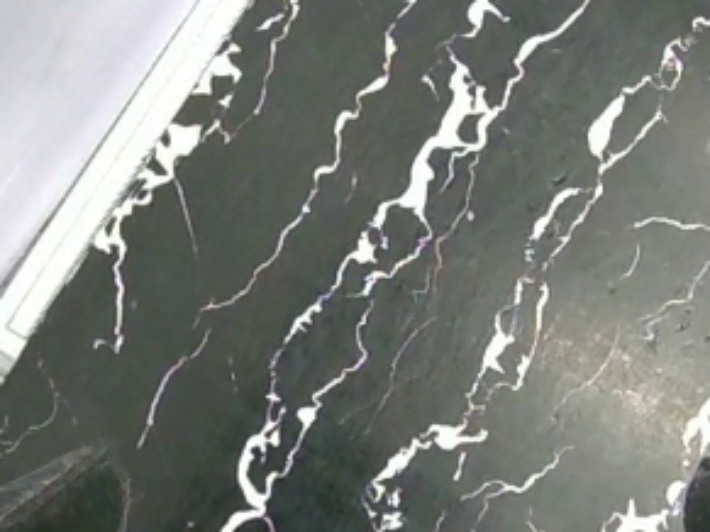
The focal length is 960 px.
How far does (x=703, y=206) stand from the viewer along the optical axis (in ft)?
1.251

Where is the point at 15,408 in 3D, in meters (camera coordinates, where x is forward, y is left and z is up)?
(0.383, 0.134, -0.057)

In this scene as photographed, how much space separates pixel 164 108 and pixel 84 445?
13.9 centimetres

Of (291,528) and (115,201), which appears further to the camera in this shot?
(115,201)

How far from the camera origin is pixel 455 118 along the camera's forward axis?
391mm

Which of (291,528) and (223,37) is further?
(223,37)

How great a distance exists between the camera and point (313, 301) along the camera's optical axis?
0.383m

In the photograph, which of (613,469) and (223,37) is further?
(223,37)

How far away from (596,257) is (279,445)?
147 mm

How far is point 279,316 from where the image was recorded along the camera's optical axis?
0.383m

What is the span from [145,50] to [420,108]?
114 mm

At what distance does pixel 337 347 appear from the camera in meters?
0.380

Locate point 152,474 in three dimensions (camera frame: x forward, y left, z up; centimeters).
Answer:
(37.7, 8.0, -8.3)

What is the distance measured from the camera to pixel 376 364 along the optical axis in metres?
0.378

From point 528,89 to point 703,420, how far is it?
15.1 centimetres

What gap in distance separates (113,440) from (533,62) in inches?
8.91

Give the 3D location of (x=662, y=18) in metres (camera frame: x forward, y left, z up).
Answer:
(0.393, -0.126, 0.101)

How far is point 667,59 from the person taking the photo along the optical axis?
1.281 feet

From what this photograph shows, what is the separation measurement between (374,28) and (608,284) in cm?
14.0

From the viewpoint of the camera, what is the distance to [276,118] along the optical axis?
0.395 metres

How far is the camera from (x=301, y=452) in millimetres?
375
